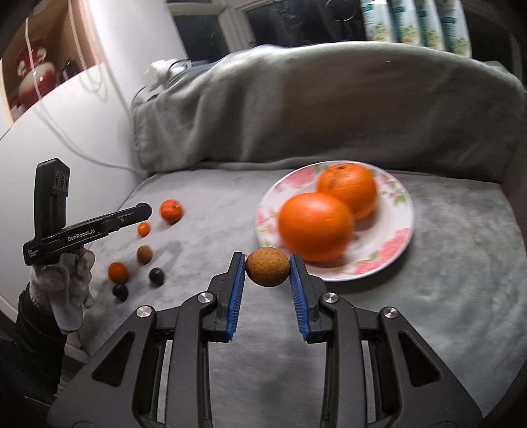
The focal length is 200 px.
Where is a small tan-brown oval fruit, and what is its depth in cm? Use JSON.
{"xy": [267, 265], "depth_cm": 11.3}
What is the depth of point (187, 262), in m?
0.257
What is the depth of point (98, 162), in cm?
38.5
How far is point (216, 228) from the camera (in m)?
0.291
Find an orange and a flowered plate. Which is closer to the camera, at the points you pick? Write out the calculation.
Orange: pixel (315, 223), depth ~ 16.5 cm
Flowered plate: pixel (383, 235), depth ~ 18.9 cm
Compare the depths: 16.5 < 18.9
Closer: orange
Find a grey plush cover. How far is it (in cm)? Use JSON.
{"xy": [396, 106], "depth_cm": 20.8}
